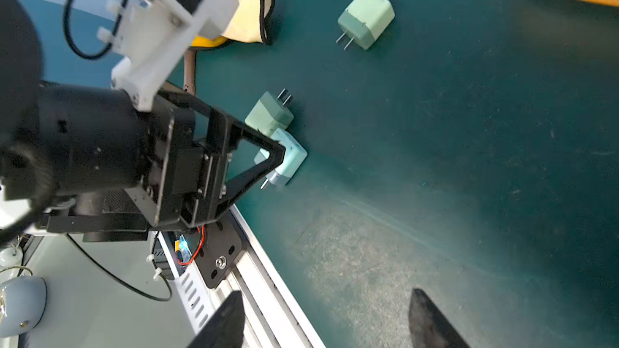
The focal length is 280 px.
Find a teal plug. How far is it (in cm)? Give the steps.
Location: (366, 17)
Edge pixels: (346, 8), (380, 35)
Apparent span = √((380 − 346)² + (35 − 8)²) = 43 px
Actual span ≈ 4.5 cm
Distance = focal length × actual span ÷ apparent span = 280 × 4.5 ÷ 43 = 29.3 cm
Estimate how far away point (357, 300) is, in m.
0.255
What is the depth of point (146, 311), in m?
0.380
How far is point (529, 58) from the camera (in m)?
0.235
